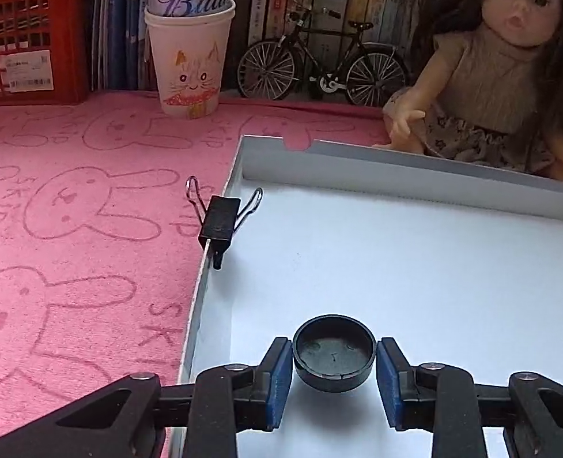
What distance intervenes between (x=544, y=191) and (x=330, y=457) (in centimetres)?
25.7

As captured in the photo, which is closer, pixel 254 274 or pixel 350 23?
pixel 254 274

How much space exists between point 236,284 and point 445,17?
278mm

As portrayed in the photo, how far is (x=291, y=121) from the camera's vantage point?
38.2 cm

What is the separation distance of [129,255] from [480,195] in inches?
9.55

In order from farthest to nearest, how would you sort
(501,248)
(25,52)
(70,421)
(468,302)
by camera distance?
(25,52) > (501,248) > (468,302) > (70,421)

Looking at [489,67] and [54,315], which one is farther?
[489,67]

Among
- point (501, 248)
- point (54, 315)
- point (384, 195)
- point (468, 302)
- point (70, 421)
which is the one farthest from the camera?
point (384, 195)

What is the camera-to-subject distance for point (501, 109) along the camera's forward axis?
32.3 cm

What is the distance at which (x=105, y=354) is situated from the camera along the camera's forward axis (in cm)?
18.3

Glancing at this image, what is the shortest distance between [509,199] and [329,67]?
21.7 cm

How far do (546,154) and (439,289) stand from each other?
0.20m

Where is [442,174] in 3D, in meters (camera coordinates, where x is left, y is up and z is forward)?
(-0.112, 0.039, 0.285)

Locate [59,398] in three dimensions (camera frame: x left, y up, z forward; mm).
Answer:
(101, -72, 161)

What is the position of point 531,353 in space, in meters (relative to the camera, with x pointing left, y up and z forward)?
(-0.135, -0.068, 0.199)

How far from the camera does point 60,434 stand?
6.6cm

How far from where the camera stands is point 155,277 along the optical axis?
22.3 cm

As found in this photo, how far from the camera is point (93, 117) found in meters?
0.36

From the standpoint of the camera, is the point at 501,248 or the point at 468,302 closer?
the point at 468,302

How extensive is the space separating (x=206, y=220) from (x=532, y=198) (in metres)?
0.24

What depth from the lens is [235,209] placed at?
0.21 meters

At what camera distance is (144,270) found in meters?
0.23

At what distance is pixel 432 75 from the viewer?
0.33m
